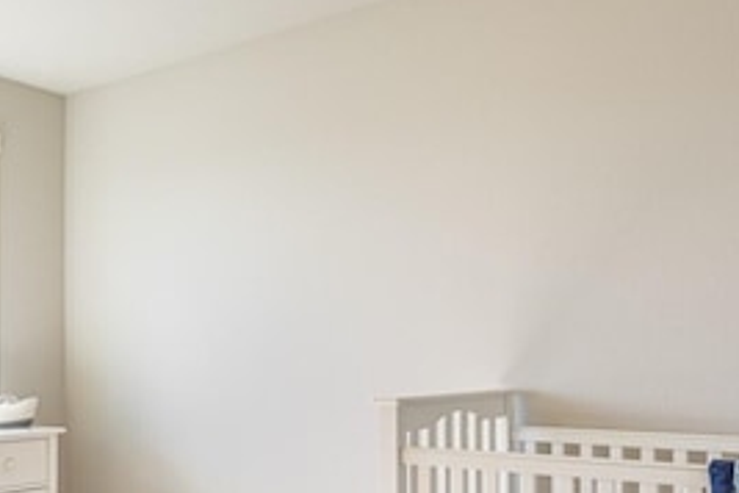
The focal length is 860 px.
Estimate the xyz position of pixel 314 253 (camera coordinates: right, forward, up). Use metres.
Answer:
(-0.21, 3.20, -0.03)

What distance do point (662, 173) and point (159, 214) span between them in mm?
2000

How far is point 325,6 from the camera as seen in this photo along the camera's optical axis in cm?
317

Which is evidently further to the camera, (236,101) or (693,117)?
(236,101)

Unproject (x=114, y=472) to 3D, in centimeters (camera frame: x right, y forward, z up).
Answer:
(-114, 364, -101)

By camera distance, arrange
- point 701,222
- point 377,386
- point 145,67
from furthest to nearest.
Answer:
point 145,67
point 377,386
point 701,222

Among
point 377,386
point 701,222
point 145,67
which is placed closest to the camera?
point 701,222

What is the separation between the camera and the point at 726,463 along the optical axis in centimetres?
170

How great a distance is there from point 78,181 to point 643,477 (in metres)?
2.96

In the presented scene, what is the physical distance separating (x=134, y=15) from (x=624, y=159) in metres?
1.75

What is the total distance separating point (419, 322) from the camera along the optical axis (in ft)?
9.69

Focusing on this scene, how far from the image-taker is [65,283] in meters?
3.91

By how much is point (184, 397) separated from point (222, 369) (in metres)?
0.24

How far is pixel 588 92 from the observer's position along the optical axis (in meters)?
2.75

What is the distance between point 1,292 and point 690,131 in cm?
275

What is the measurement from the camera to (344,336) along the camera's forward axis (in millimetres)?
3101

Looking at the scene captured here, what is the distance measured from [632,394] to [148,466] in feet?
6.65

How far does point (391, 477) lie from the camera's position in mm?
2052

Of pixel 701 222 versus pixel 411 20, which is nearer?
pixel 701 222

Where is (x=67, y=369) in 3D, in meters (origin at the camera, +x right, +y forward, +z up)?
(-1.42, 3.85, -0.58)

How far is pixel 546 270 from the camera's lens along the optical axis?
274cm

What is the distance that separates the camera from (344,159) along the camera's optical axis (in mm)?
3168
